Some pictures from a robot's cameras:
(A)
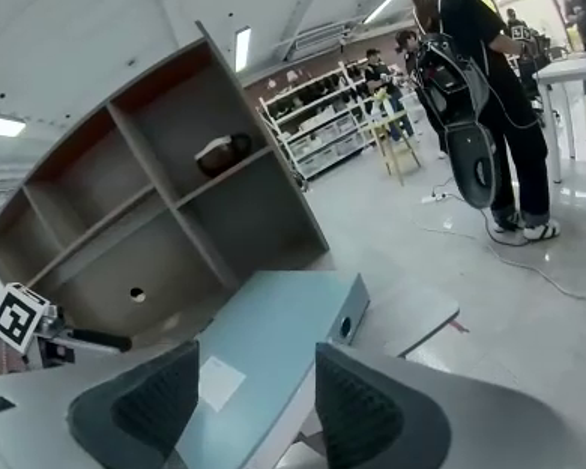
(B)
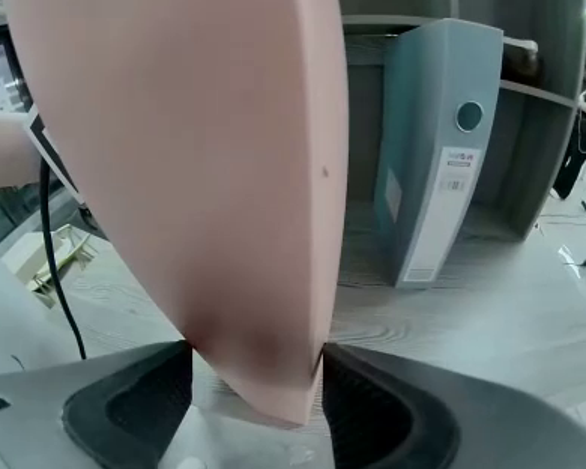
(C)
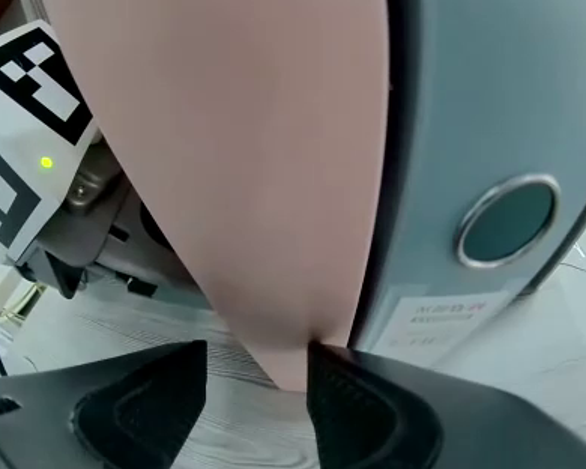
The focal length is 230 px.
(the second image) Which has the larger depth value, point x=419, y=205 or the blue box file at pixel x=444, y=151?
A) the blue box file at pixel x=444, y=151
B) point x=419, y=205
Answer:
B) point x=419, y=205
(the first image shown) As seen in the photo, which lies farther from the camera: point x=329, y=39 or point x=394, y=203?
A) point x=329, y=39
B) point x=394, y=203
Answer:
A) point x=329, y=39
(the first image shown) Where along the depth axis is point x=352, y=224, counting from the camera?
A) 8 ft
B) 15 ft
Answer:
A) 8 ft
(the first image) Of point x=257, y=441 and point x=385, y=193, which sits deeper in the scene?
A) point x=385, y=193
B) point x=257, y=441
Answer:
A) point x=385, y=193
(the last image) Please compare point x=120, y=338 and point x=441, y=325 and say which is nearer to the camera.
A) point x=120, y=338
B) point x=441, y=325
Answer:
B) point x=441, y=325
